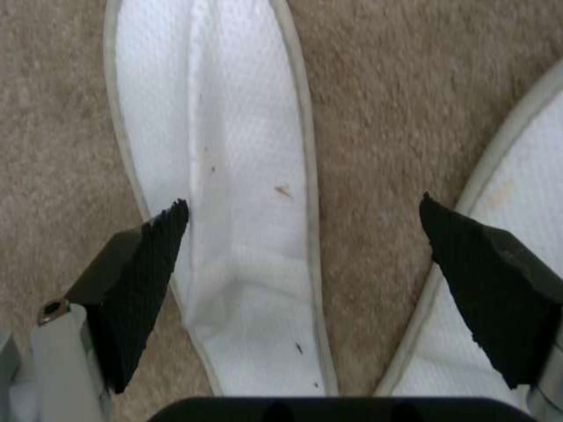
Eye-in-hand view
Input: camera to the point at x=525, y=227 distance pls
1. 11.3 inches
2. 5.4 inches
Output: 2. 5.4 inches
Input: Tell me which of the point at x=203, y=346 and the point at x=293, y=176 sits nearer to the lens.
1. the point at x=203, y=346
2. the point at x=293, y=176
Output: 2. the point at x=293, y=176
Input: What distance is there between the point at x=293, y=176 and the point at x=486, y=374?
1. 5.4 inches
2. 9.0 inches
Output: 1. 5.4 inches
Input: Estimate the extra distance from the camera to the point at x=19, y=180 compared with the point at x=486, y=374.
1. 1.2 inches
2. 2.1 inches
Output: 1. 1.2 inches
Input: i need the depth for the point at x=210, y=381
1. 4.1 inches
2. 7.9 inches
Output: 2. 7.9 inches
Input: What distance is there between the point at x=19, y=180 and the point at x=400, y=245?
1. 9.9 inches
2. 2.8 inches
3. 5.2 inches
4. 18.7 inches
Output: 1. 9.9 inches
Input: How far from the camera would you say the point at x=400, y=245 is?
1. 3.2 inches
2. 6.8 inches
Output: 2. 6.8 inches
